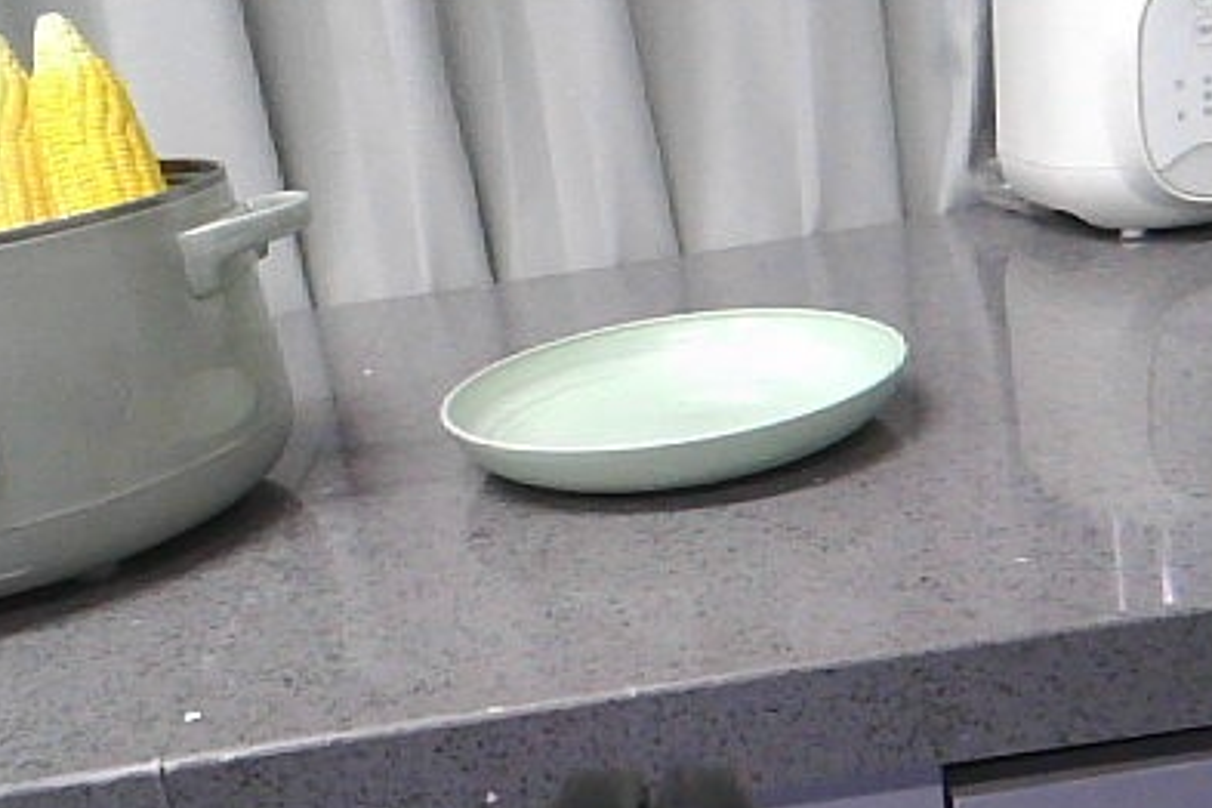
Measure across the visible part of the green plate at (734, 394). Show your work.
True size ≈ 19.7 cm
Endpoints: (446, 427), (896, 377)
Size in the image = sqrt((896 - 446)^2 + (427 - 377)^2) = 453 px
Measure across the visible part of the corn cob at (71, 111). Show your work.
True size ≈ 4.1 cm
Endpoints: (32, 122), (127, 96)
Size in the image = sqrt((127 - 32)^2 + (122 - 96)^2) = 98 px
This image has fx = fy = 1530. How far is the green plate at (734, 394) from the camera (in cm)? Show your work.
Distance = focal length * true size / size in the image = 1530 * 19.7 / 453 = 66.5 cm
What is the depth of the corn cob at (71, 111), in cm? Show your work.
Distance = focal length * true size / size in the image = 1530 * 4.1 / 98 = 64.0 cm
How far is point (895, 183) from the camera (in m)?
1.067
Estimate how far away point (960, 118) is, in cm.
105.2
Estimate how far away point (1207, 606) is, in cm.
44.4
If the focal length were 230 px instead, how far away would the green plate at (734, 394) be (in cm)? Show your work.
Distance = focal length * true size / size in the image = 230 * 19.7 / 453 = 10.0 cm
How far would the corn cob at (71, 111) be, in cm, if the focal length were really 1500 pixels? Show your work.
Distance = focal length * true size / size in the image = 1500 * 4.1 / 98 = 62.8 cm
